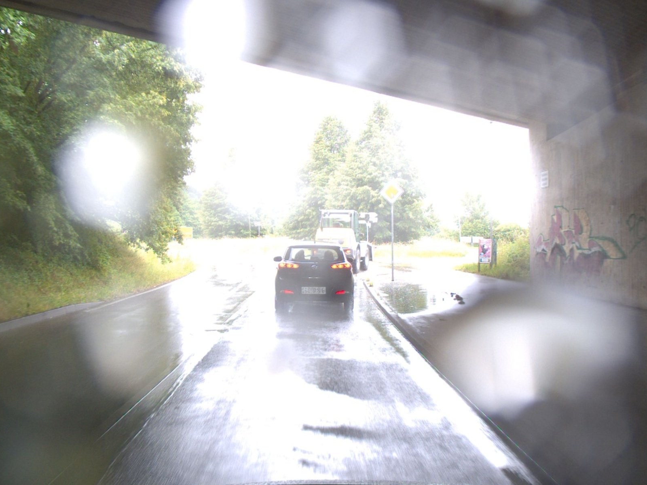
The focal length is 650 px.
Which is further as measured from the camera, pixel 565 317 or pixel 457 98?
pixel 457 98

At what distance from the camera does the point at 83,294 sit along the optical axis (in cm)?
1702

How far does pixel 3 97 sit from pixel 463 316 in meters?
11.3

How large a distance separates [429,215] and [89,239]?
109 feet

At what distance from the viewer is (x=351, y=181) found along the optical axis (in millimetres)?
51950

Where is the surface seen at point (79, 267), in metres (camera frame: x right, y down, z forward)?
(-7.85, 0.77, 20.93)

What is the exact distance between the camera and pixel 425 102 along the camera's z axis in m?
17.2

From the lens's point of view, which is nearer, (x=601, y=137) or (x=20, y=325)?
(x=20, y=325)

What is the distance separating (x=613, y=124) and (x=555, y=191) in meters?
3.35

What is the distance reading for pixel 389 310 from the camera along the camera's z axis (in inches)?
521

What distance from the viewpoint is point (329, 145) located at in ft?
201

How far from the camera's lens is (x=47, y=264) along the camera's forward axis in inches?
750

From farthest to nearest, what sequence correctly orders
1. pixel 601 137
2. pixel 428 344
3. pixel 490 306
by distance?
pixel 601 137 → pixel 490 306 → pixel 428 344

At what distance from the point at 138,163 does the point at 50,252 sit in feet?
13.8

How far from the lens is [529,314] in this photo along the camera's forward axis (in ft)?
39.1

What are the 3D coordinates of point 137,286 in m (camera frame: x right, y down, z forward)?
(-5.34, 1.22, 18.78)

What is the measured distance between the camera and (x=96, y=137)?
1542 centimetres

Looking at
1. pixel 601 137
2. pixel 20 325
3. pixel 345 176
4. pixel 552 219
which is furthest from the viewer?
pixel 345 176

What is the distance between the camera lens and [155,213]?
2073cm

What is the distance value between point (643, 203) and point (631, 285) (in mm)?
1631

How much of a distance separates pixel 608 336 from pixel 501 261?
56.5 ft

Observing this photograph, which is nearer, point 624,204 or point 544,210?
point 624,204

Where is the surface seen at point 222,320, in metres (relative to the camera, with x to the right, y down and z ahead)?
(-1.85, 1.36, 11.96)
